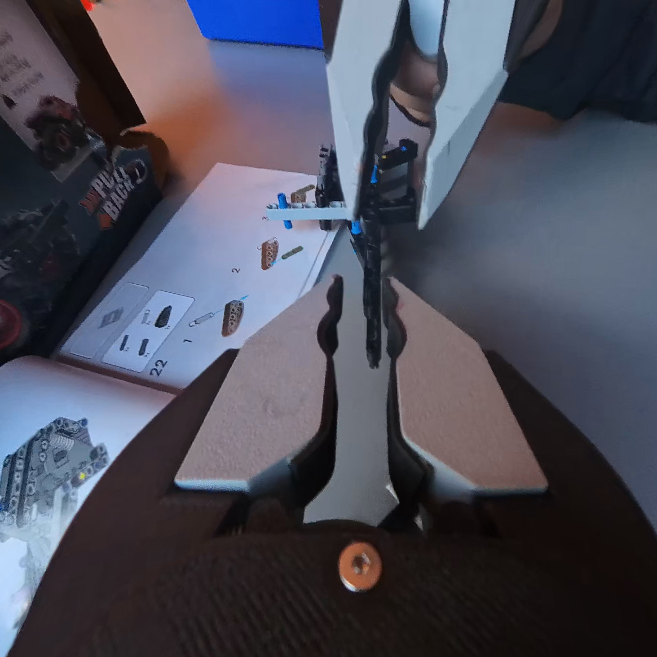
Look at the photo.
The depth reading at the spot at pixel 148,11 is 0.536 m.
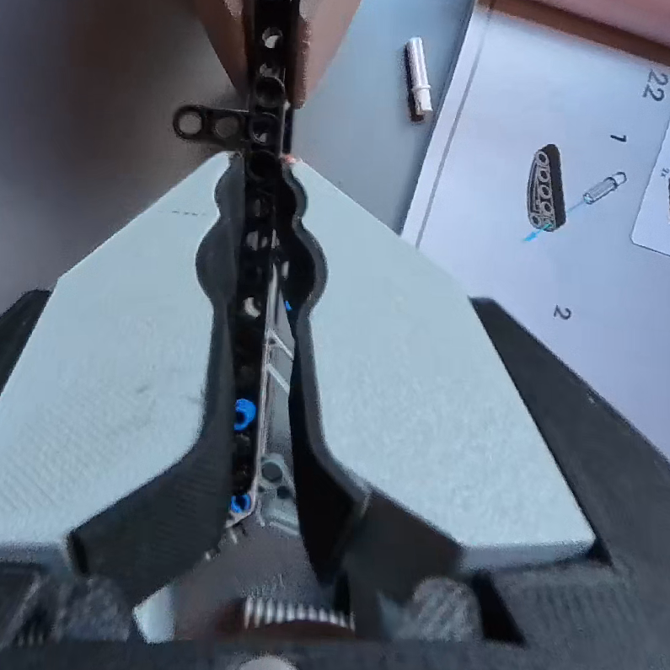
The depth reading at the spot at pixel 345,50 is 0.203 m.
